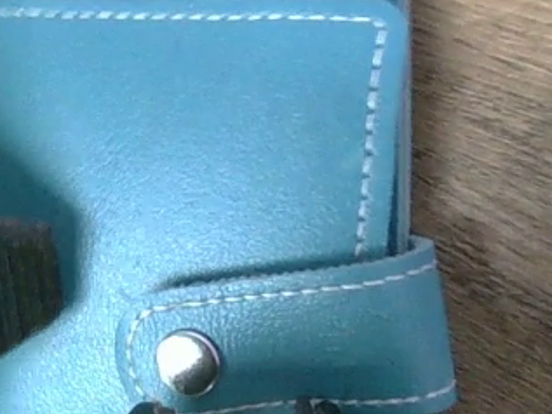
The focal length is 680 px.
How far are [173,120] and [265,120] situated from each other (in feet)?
0.045

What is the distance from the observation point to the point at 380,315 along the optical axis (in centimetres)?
8.9

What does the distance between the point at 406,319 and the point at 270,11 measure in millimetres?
46

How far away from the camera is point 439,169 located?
10.2 cm

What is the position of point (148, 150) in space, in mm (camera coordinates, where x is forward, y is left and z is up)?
(100, 19, 8)

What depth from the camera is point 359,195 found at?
0.093 m

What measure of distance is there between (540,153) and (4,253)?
0.076 metres

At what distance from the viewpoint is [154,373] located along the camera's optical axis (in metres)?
0.095

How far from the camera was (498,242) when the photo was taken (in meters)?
0.098

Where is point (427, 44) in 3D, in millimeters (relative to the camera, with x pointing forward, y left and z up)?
(103, -22, 24)

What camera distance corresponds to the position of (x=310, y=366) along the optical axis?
91 millimetres

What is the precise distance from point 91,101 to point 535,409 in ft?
0.254

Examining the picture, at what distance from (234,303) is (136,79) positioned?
0.119 ft

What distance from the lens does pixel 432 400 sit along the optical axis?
3.54 inches

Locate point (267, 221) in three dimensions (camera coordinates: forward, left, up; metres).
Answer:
(0.096, 0.001, -0.002)

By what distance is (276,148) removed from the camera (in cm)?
9.5

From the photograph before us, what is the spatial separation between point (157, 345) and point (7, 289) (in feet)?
0.077

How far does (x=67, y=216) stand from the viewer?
10.4cm
